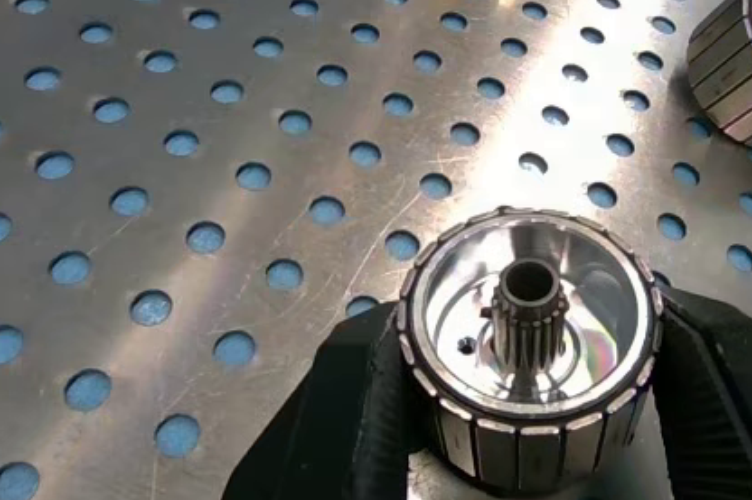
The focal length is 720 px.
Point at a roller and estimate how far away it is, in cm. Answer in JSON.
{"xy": [535, 324], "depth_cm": 9.5}
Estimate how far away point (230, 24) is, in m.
0.149
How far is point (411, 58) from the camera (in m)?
0.153
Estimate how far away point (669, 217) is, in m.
0.142
